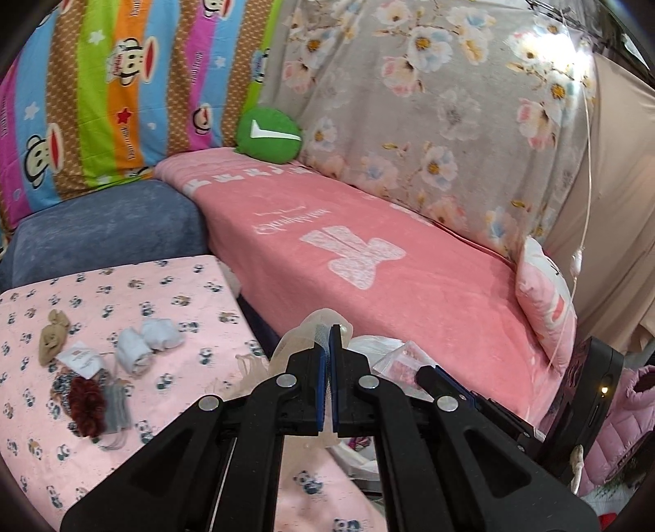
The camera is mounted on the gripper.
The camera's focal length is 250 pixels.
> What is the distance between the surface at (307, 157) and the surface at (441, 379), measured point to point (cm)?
distance from the surface at (307, 157) to the surface at (441, 379) is roughly 127.6 cm
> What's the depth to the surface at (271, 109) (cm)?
Judging by eye, the surface at (271, 109) is 114.7 cm from the camera.
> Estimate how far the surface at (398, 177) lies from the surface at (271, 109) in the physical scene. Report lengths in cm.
The surface at (398, 177) lies at a distance from the surface at (271, 109) of about 77.6 cm.
